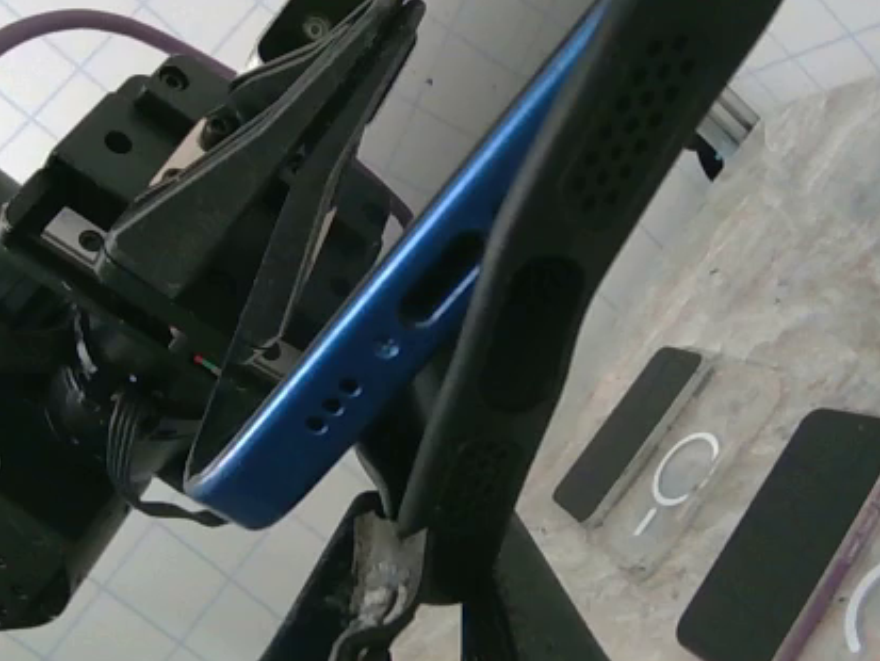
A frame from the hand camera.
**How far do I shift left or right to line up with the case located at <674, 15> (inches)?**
0.6 in right.

